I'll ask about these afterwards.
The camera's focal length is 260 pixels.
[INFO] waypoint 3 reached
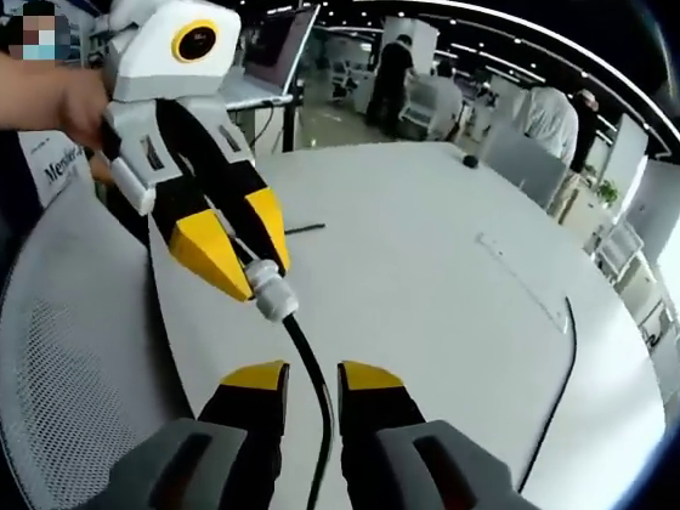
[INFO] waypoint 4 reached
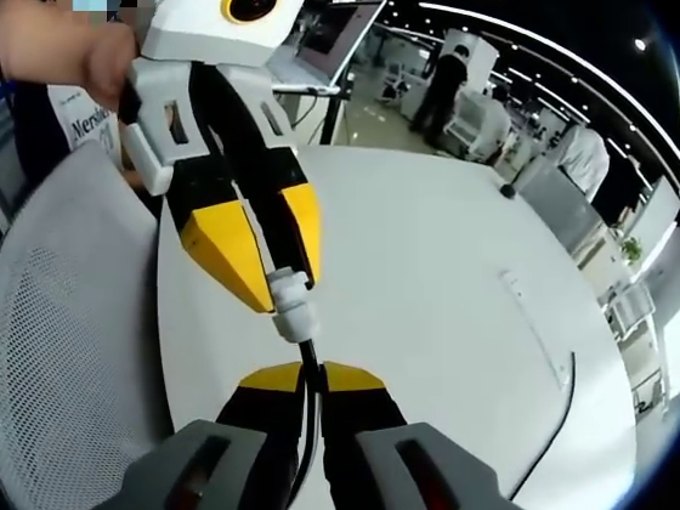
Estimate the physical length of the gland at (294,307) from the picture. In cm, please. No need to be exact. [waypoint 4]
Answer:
Maybe 3 cm.
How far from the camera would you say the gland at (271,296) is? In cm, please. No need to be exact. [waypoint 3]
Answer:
It's roughly 12 cm from the lens.
